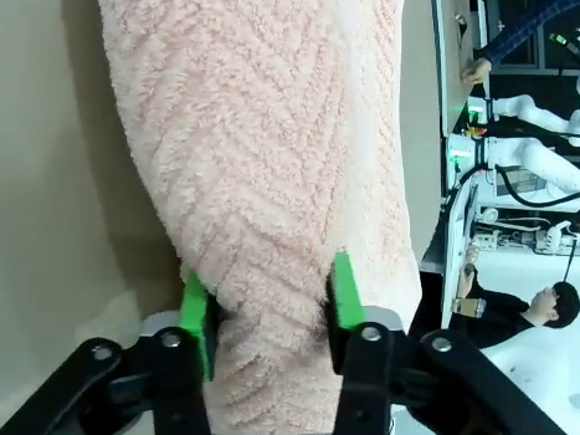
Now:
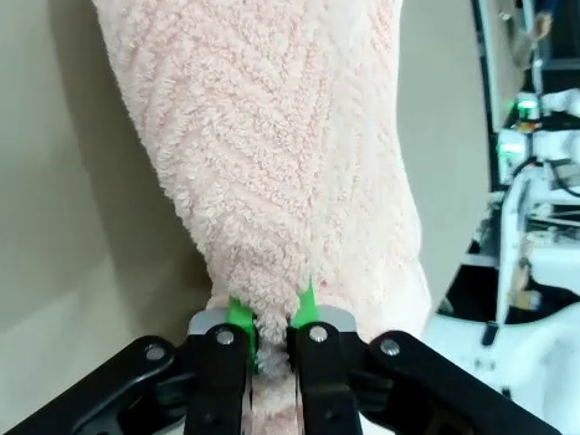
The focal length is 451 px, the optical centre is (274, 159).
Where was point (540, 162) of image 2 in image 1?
[490, 168]
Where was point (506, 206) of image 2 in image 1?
[453, 212]
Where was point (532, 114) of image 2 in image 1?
[481, 119]
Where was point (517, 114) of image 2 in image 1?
[467, 119]
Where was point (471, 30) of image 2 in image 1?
[430, 29]
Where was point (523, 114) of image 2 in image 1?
[473, 119]
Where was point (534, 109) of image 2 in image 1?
[484, 114]
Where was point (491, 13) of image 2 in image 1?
[445, 12]
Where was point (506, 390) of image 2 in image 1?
hidden
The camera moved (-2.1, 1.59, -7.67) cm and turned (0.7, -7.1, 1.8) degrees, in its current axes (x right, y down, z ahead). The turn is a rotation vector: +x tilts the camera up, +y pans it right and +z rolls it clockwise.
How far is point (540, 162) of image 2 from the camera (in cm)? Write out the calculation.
Match in image 1: (490, 168)
Lens distortion: too large to triangulate
Depth ~ 156.1 cm
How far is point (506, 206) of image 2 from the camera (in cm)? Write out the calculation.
Match in image 1: (453, 212)
Lens distortion: too large to triangulate
Depth ~ 162.2 cm
